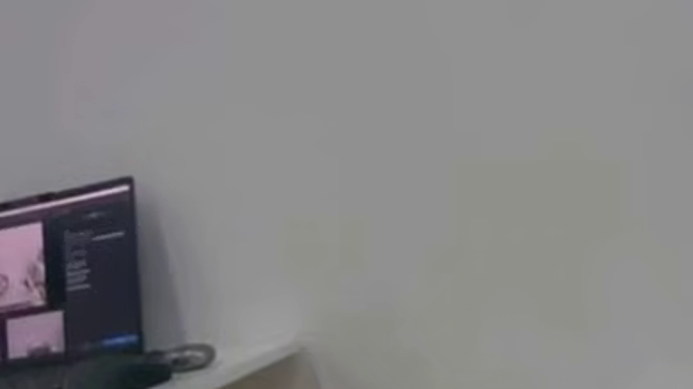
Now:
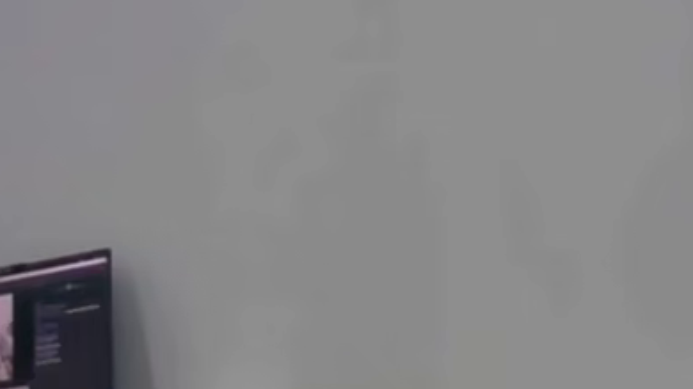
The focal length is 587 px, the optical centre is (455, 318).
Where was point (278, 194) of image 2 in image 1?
[295, 119]
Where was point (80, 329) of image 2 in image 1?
[108, 255]
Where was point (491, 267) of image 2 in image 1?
[507, 189]
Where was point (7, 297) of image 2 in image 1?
[37, 225]
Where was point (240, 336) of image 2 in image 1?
[262, 261]
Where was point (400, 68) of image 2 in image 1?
out of view
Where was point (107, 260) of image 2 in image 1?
[130, 187]
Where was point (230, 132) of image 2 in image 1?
[245, 56]
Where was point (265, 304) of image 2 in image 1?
[285, 230]
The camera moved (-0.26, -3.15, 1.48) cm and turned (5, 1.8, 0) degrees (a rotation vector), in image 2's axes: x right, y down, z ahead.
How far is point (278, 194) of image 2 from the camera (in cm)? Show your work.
In image 1: (295, 119)
Lens distortion: small
Without the rotation = (295, 119) rotated by (-5, -1.8, 0) degrees = (279, 173)
Parallax in y = 173 - 194 = -21 px
Pixels from centre = 173 - 318 = -145 px
Depth = (focal length * move down - pixels from centre * move ahead) / parallax = (587 * (-3.15) - (-145) * 1.48) / (-21) = (-1849.05 - (-214.6)) / (-21) = -1634.45 / (-21) = 77.8 cm
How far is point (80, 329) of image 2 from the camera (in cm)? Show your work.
In image 1: (108, 255)
Lens distortion: small
Without the rotation = (108, 255) rotated by (-5, -1.8, 0) degrees = (85, 306)
Parallax in y = 306 - 329 = -23 px
Pixels from centre = 306 - 318 = -12 px
Depth = (focal length * move down - pixels from centre * move ahead) / parallax = (587 * (-3.15) - (-12) * 1.48) / (-23) = (-1849.05 - (-17.76)) / (-23) = -1831.29 / (-23) = 79.6 cm
